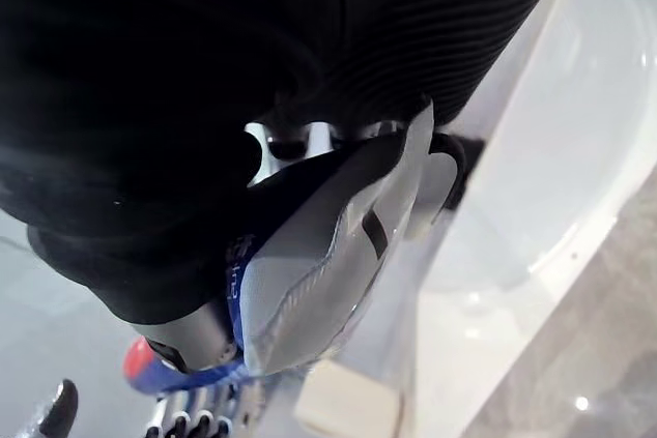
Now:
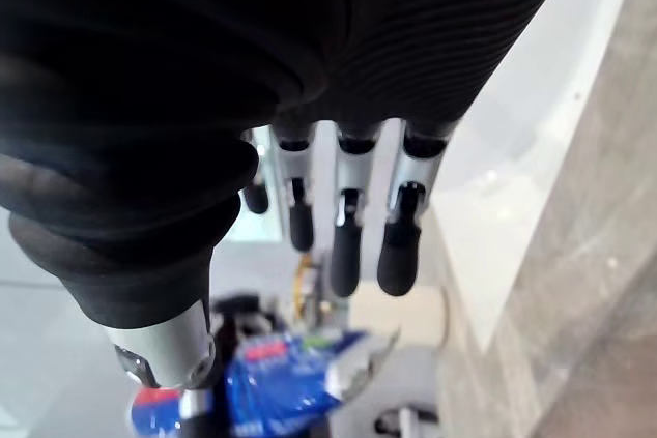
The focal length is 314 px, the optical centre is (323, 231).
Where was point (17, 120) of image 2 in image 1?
on the gripper
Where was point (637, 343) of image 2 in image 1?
out of view
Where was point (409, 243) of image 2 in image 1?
moved
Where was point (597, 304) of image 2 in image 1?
out of view
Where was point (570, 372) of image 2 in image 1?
out of view
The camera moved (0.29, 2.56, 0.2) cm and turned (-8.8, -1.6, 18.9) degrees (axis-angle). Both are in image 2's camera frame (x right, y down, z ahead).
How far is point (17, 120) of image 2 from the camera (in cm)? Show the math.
Match in image 1: it moves with the camera, so can't triangulate
Depth by eye ≈ 3.5 cm
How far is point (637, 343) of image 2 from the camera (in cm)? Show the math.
Match in image 1: out of view, so can't triangulate
Depth by eye ≈ 15.5 cm
